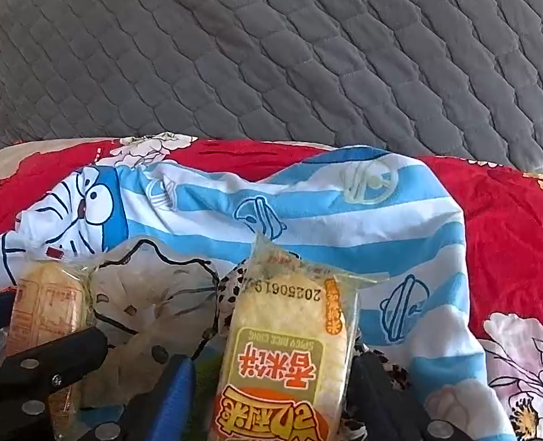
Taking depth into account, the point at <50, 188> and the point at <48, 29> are 343 mm apart.
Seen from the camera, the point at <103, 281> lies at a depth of 170 mm.
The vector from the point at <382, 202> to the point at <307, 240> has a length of 54 mm.
